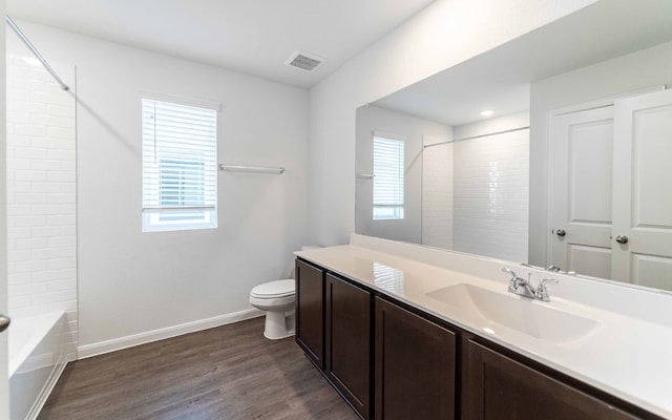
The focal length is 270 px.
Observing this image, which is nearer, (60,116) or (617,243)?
(617,243)

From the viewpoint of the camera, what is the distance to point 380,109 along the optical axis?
7.35 ft

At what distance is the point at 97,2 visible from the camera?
5.89ft

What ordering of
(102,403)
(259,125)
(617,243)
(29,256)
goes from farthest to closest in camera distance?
(259,125)
(29,256)
(102,403)
(617,243)

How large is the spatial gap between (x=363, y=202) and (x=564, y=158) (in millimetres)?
1429

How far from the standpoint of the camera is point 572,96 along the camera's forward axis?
1.25 meters

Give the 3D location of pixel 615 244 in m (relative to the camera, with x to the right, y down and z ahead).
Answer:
(1.18, 0.14, 1.15)

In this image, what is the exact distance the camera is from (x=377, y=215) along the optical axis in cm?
235

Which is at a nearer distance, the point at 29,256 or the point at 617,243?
the point at 617,243

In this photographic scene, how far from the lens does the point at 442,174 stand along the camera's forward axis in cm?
191

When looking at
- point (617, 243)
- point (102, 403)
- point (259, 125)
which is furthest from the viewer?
point (259, 125)

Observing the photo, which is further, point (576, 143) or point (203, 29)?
point (203, 29)

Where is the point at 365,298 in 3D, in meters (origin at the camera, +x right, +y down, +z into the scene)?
(0.16, 0.48, 1.45)

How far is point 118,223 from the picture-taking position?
2.31 metres

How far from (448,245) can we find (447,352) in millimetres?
851

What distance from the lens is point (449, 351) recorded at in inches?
40.3

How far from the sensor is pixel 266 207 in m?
3.00

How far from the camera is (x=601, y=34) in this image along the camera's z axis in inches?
45.1

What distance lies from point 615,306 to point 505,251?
1.56 ft

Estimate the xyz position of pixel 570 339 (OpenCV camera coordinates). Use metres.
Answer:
(0.87, 0.48, 1.01)

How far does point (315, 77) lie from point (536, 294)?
270 cm

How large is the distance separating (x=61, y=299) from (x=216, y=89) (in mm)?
2199

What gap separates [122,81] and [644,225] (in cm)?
345
